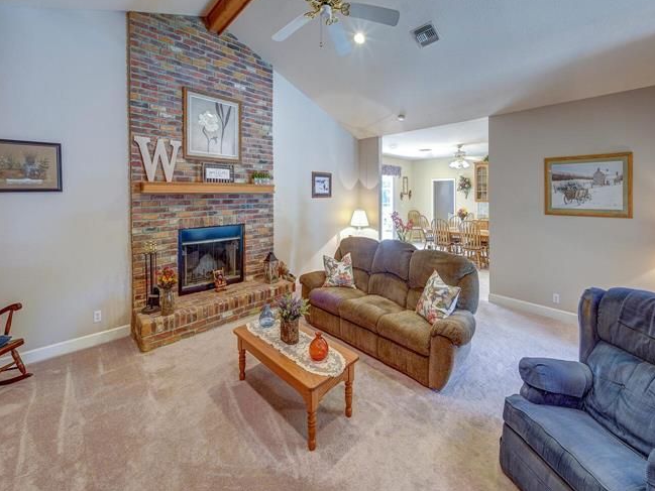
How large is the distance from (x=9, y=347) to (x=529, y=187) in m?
5.63

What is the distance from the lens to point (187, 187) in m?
3.97

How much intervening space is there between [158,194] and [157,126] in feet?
2.51

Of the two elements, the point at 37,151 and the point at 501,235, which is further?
the point at 501,235

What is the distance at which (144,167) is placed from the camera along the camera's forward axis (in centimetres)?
379

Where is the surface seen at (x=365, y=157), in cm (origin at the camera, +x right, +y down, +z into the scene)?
(73, -166, 638)

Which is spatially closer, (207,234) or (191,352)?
(191,352)

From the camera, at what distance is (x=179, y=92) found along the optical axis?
405 centimetres

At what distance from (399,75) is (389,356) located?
3.33 meters

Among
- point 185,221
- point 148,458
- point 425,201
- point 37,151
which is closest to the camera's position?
point 148,458

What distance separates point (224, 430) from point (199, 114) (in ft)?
11.7

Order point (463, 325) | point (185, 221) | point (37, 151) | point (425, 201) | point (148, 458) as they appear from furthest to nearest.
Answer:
point (425, 201) > point (185, 221) > point (37, 151) > point (463, 325) > point (148, 458)

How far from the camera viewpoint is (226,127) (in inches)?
176

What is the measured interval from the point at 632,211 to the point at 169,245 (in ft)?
17.1

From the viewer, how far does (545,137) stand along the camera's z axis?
4149 millimetres

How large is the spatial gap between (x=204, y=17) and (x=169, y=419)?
4.44 meters

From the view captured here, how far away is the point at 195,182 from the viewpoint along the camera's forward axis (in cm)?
413

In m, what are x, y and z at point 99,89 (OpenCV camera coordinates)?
(-2.31, -1.59, 3.49)

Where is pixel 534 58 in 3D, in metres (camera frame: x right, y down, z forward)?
(2.07, -1.87, 3.34)

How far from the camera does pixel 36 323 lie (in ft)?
10.7

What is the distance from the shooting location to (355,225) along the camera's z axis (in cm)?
621

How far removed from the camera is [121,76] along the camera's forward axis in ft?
11.9

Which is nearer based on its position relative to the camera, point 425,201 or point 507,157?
point 507,157
